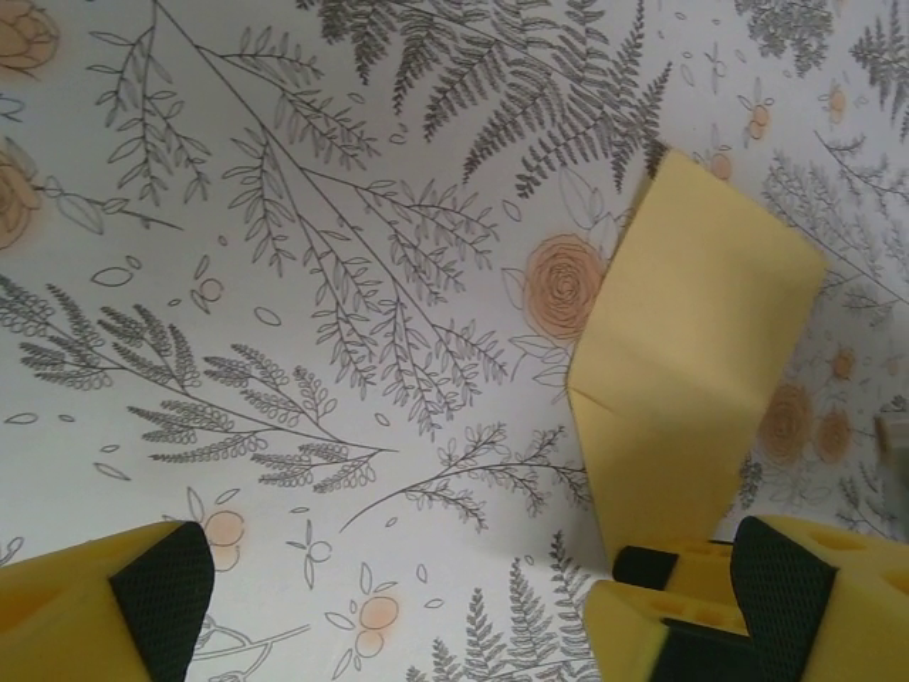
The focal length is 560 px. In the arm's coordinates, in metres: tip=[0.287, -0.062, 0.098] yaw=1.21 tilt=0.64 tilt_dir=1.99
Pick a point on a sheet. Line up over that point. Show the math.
Sheet: pixel (698, 368)
Going straight down, the gripper lands at: (336, 451)
Gap right in the image ~ 0.157 m
Gap up in the image ~ 0.018 m
Image right, in the arm's axes = (cos(yaw), sin(yaw)) = (cos(1.21), sin(1.21)) = (0.353, 0.936)
Image up, in the arm's axes = (-sin(yaw), cos(yaw)) = (-0.936, 0.353)
Move = gap right * image right + gap up * image up = 0.157 * (0.353, 0.936) + 0.018 * (-0.936, 0.353) = (0.039, 0.153) m
Target = tip + move = (0.287, -0.062) + (0.039, 0.153) = (0.326, 0.091) m
Length of the move = sqrt(0.039**2 + 0.153**2) = 0.158 m
Lined up before the move (within 0.02 m)? 0.158 >= 0.02, so no
